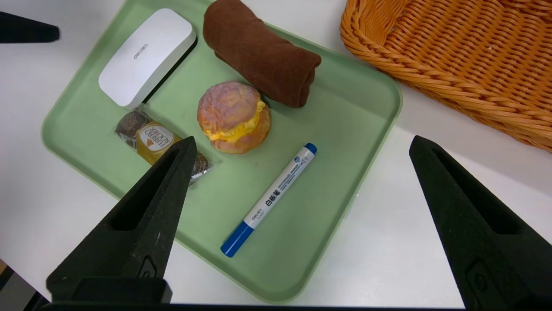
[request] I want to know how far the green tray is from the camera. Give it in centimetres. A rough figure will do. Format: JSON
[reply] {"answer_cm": 31}
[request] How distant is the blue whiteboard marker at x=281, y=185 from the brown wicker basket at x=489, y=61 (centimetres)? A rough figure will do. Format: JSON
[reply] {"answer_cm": 25}
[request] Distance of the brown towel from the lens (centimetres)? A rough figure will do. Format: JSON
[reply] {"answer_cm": 27}
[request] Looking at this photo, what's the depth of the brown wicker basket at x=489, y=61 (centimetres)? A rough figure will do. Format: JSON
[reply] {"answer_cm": 29}
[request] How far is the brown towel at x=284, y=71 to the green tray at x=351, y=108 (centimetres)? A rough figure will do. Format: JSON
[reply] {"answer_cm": 9}
